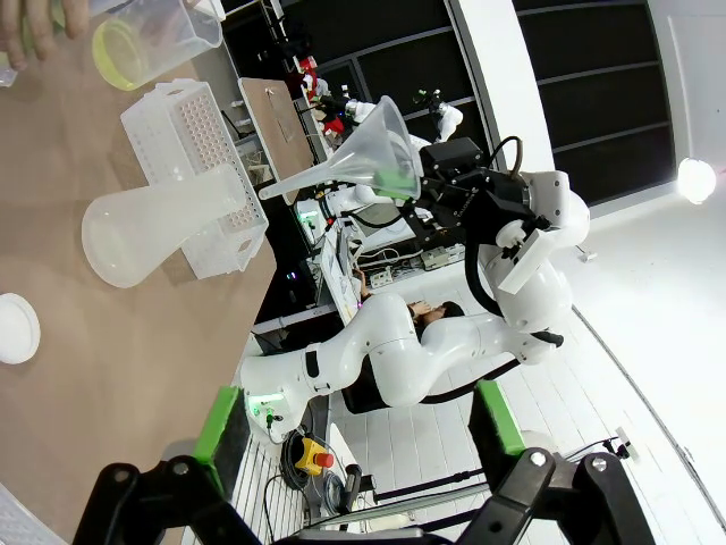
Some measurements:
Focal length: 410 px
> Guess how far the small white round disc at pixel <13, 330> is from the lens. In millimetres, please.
Around 231 millimetres
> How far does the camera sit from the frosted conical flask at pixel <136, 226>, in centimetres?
Around 35.3 centimetres
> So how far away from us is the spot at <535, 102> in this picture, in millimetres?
Around 3927 millimetres
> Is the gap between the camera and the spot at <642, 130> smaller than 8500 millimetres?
Yes
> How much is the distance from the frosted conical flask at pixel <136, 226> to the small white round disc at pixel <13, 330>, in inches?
Around 6.3 inches
